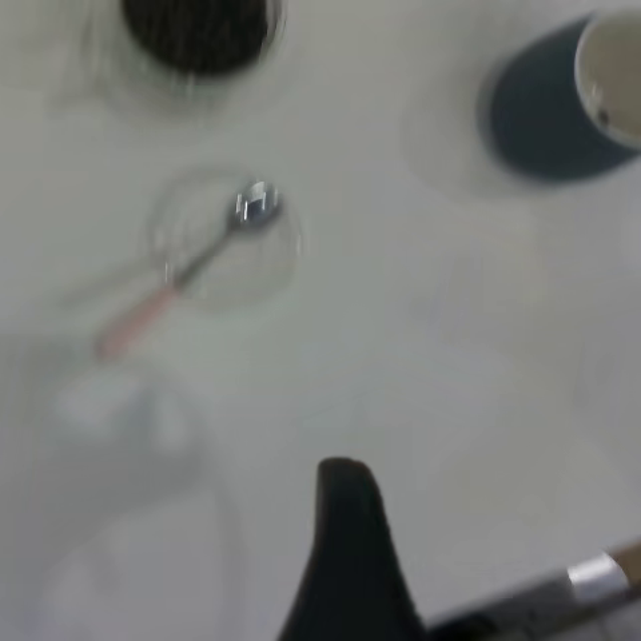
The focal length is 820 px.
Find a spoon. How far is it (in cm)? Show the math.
Location: (257, 207)
Endpoints: (105, 359), (275, 188)
Span in pixels = √((275 − 105)² + (359 − 188)²) = 241 px
Real span ≈ 14.4 cm
Depth = focal length × real span / span in pixels = 820 × 14.4 / 241 = 49.0 cm
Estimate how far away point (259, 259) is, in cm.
48.8
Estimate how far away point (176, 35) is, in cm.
41.1
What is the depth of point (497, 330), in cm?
51.5
